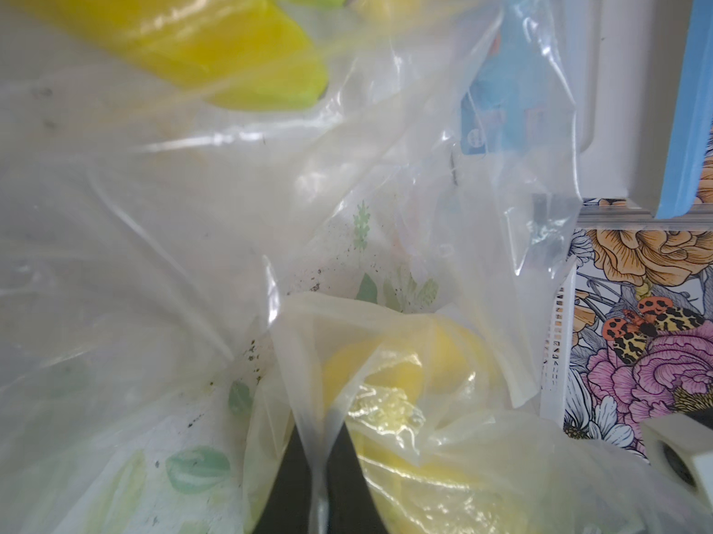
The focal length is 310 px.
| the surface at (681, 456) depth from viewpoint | 170 mm |
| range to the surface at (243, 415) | 154 mm |
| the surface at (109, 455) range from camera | 107 mm |
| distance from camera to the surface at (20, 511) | 88 mm |
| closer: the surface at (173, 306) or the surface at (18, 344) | the surface at (18, 344) |
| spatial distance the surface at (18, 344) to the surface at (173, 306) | 46 mm |
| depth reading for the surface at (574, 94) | 264 mm |
